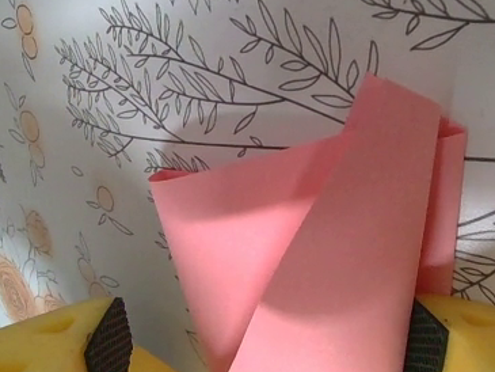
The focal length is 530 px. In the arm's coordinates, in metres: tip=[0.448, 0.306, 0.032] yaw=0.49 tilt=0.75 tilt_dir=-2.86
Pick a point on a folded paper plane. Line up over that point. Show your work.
Folded paper plane: pixel (324, 240)
Where the gripper would land: (268, 319)
Offset right in the picture ≈ 0.009 m
Offset up in the picture ≈ 0.018 m
Picture right, in the arm's axes = (cos(yaw), sin(yaw)) = (cos(0.49), sin(0.49)) = (0.882, 0.471)
Picture up, in the arm's axes = (-sin(yaw), cos(yaw)) = (-0.471, 0.882)
Move = offset right * picture right + offset up * picture up = 0.009 * (0.882, 0.471) + 0.018 * (-0.471, 0.882) = (-0.001, 0.020) m
Target = tip + move = (0.448, 0.306) + (-0.001, 0.020) = (0.447, 0.326) m
Distance to move = sqrt((-0.001)^2 + 0.020^2) = 0.02002 m
Lined up before the move (within 0.02 m)? 0.02002 >= 0.02, so no
